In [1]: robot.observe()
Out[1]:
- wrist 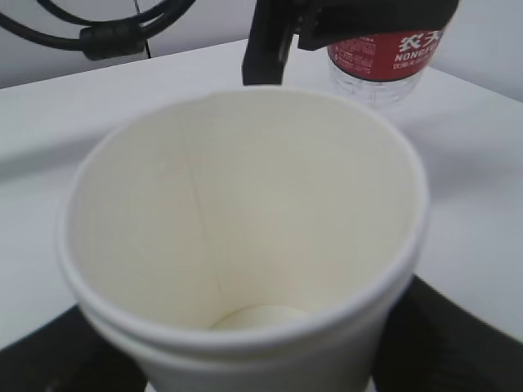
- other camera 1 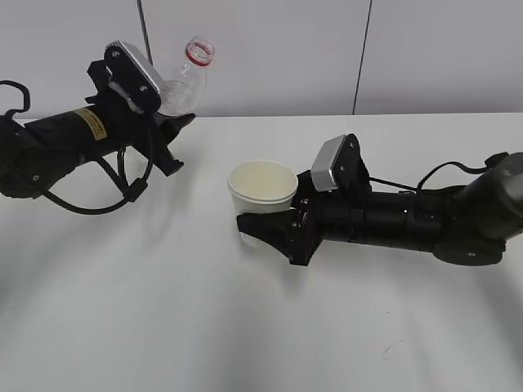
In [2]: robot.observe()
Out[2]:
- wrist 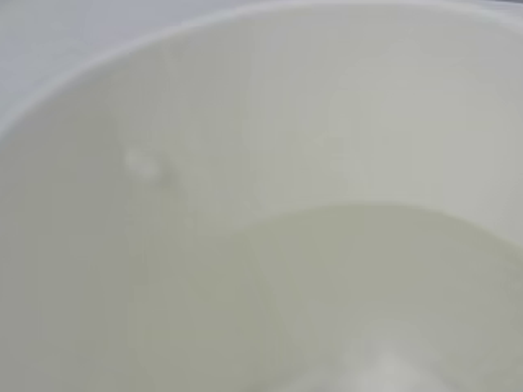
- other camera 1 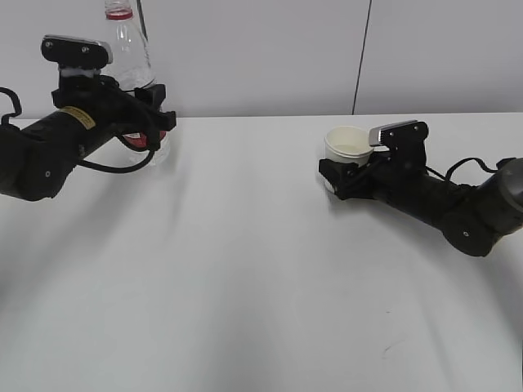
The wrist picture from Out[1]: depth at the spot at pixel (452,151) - 35.1 cm
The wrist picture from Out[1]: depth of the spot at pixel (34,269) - 28.4 cm
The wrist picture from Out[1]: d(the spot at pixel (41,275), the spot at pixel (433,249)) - 26.4 cm
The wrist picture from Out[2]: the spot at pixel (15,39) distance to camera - 35.3 cm
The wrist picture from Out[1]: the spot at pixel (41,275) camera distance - 27.9 cm
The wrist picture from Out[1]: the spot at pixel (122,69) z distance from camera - 67.4 cm
